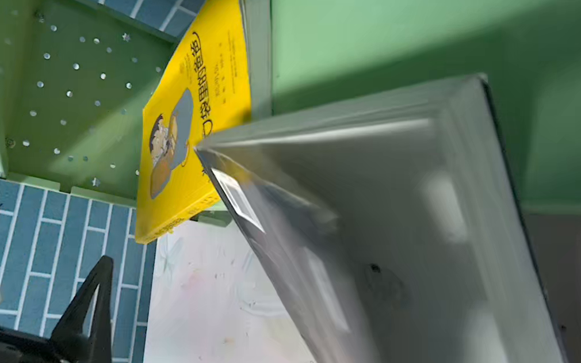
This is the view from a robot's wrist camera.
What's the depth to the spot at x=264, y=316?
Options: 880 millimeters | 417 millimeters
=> 417 millimeters
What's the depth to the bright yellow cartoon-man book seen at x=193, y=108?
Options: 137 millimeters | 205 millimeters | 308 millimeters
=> 308 millimeters
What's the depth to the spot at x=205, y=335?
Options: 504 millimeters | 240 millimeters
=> 504 millimeters
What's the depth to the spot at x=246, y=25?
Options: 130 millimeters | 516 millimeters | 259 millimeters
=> 259 millimeters
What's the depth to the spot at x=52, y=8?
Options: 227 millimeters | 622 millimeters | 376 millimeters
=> 376 millimeters
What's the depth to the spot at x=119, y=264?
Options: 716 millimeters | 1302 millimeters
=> 716 millimeters
